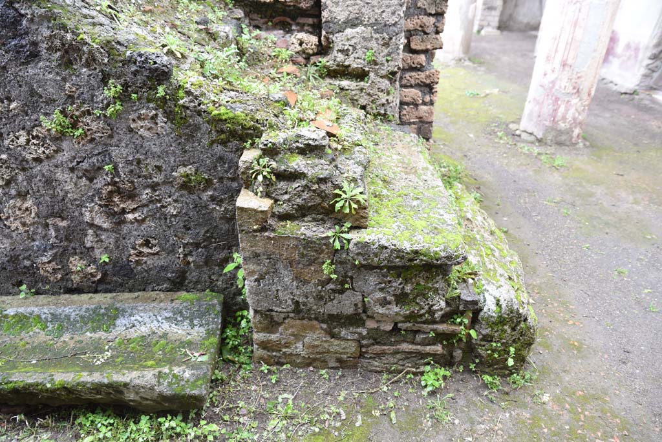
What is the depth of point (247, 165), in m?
2.22
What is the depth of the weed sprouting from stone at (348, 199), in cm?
218.4
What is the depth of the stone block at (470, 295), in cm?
241.6
